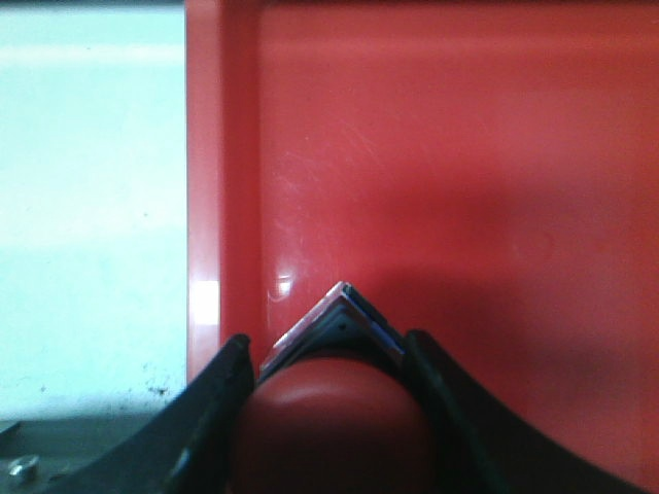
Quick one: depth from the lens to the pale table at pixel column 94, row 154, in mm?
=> Somewhere near 214 mm.
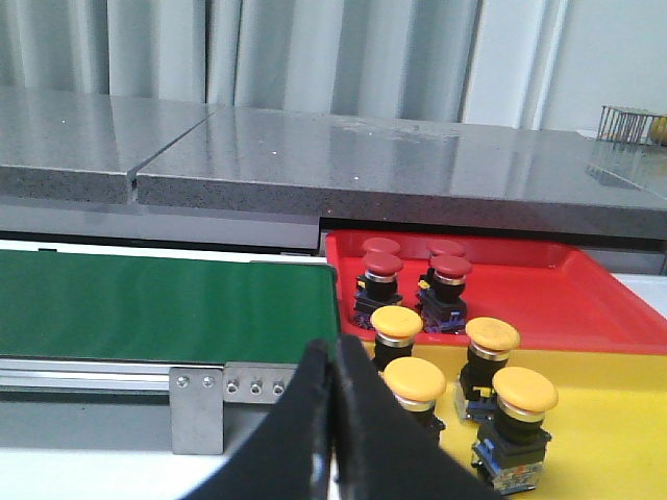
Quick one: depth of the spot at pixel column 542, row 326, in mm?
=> Somewhere near 528 mm.
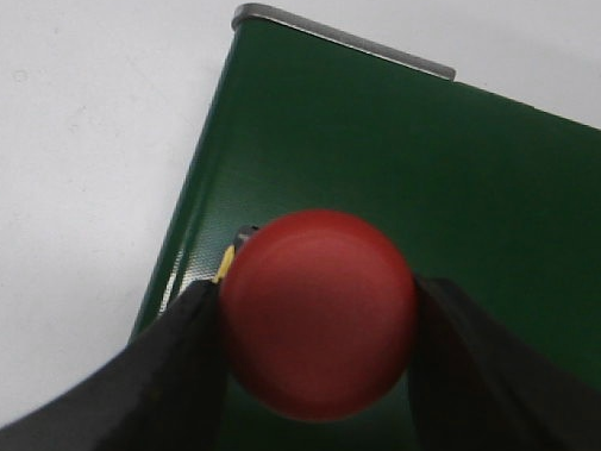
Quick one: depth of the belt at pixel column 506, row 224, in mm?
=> Somewhere near 200 mm.
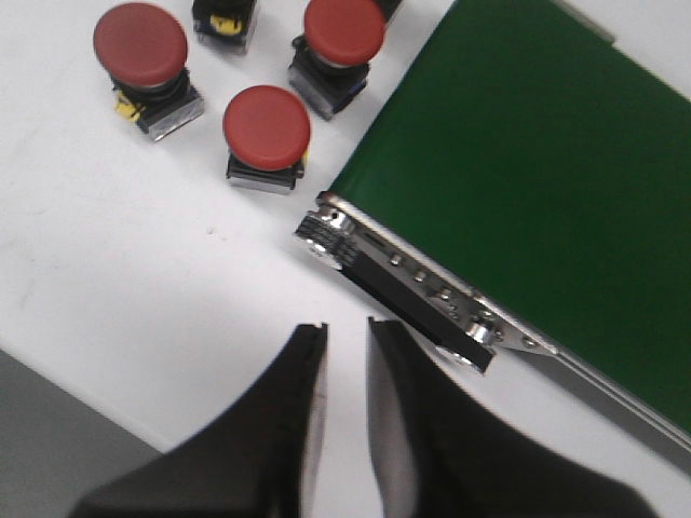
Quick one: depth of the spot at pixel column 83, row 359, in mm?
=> Somewhere near 272 mm.
